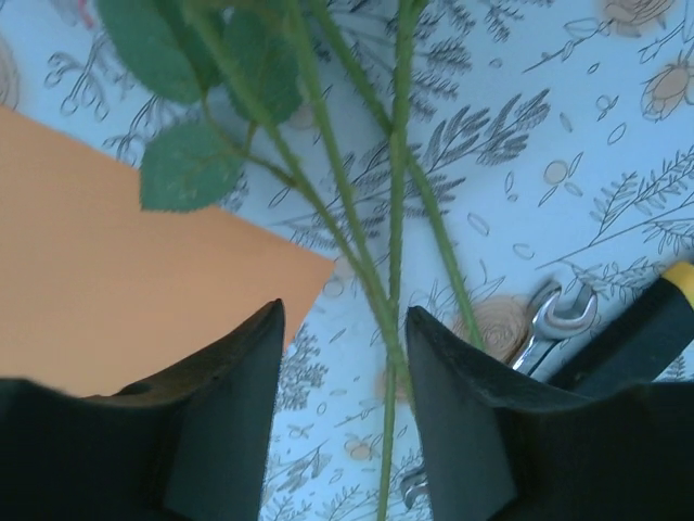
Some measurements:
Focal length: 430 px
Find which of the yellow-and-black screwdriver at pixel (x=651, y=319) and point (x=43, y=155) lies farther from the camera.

I think the yellow-and-black screwdriver at pixel (x=651, y=319).

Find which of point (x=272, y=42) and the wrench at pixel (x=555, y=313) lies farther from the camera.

I think the wrench at pixel (x=555, y=313).

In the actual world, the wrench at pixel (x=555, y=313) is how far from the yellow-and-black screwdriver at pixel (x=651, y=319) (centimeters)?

Just about 4.0 centimeters.

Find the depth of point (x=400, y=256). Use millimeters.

Its depth is about 170 millimeters.

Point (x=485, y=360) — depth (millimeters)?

Its depth is about 94 millimeters.

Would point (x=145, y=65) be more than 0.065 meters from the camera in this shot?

Yes

